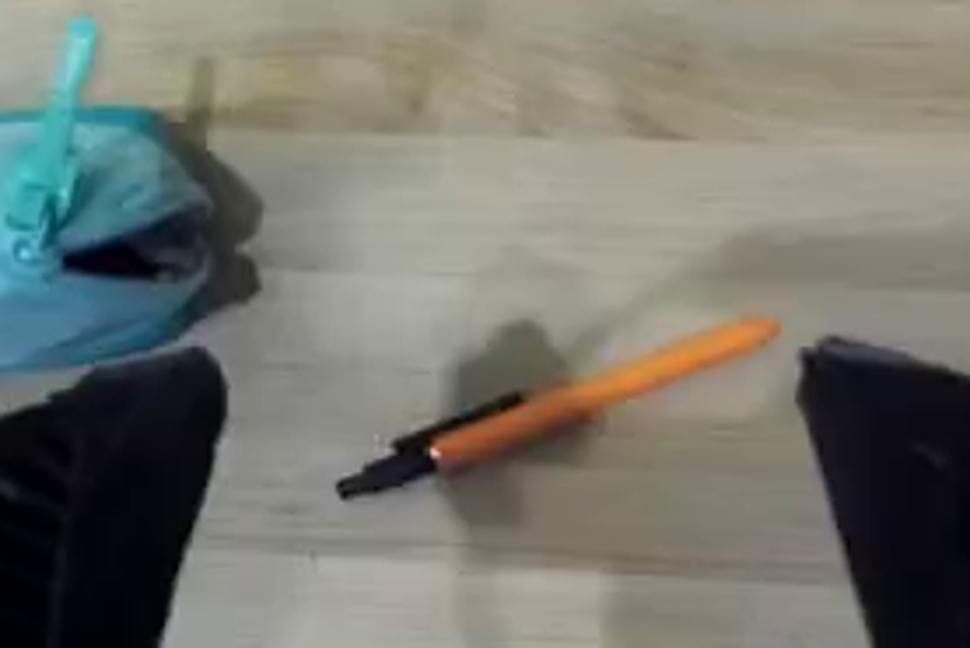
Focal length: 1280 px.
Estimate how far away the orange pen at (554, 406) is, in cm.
39.8
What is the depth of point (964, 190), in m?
0.396
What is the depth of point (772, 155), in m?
0.403
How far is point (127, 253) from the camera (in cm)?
35.3
